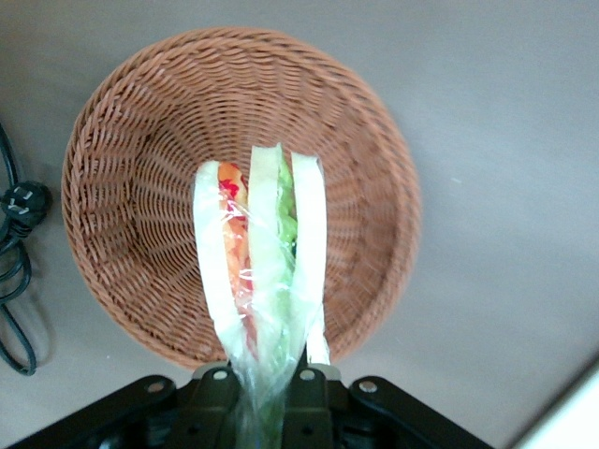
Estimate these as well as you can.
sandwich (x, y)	(259, 252)
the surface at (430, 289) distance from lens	0.353 meters
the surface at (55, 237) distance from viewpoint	0.370 meters
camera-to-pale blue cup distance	Not in view
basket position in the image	(141, 168)
